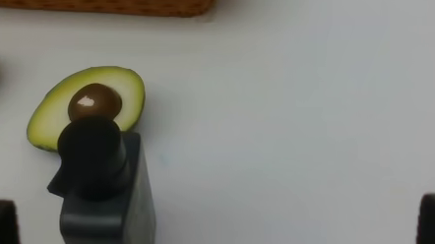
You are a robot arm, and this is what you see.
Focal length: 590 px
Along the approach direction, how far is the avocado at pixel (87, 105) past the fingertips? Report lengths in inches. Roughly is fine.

11 in

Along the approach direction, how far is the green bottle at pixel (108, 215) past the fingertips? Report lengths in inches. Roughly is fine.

6 in

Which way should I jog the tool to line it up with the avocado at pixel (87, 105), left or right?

left

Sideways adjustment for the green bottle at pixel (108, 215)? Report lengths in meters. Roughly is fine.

0.05 m to the left

